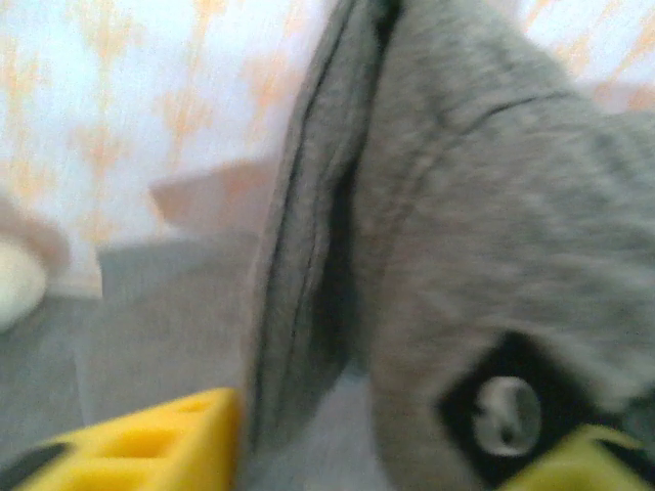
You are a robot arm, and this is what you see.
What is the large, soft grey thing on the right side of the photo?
It looks like a piece of grey fabric, possibly a garment, with visible seams and a dark patch on it.

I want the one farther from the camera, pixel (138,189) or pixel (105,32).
pixel (138,189)

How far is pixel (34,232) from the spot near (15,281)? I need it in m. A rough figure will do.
0.08 metres

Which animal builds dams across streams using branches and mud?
Beavers build dams across streams using branches and mud.

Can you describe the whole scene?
This is a blurry close-up in which a bulky grey cloth item fills much of the right side, with yellow gripper parts showing along the bottom edge. Behind it are a grey surface and a pale background with a yellow-orange pattern. A rounded, pale object is partly visible at the left edge.

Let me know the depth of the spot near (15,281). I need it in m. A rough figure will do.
0.42 metres

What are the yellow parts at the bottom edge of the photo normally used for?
They look like the gripper's fingers, which are used for grasping and holding objects.

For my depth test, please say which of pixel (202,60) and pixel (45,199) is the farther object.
pixel (45,199)

